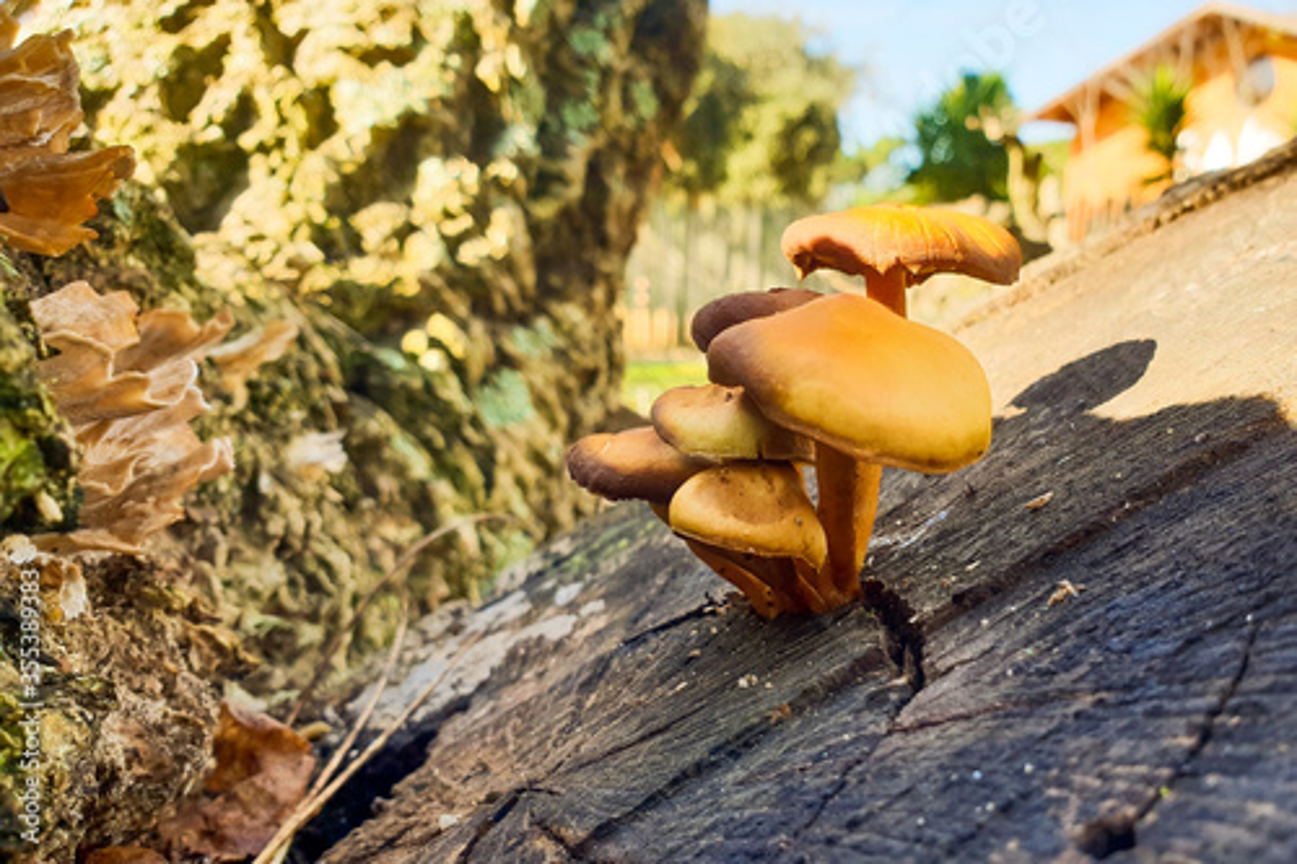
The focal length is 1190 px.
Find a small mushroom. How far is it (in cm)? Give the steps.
Pixel: (859, 406)
Edges: (782, 312), (922, 470)
Apparent size = √((922 - 782)² + (470 - 312)²) = 211 px
True size ≈ 3.2 cm
Depth = focal length × true size / apparent size = 1190 × 3.2 / 211 = 18.0 cm
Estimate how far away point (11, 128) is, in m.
0.212
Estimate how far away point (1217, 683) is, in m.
0.157
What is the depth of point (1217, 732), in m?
0.150
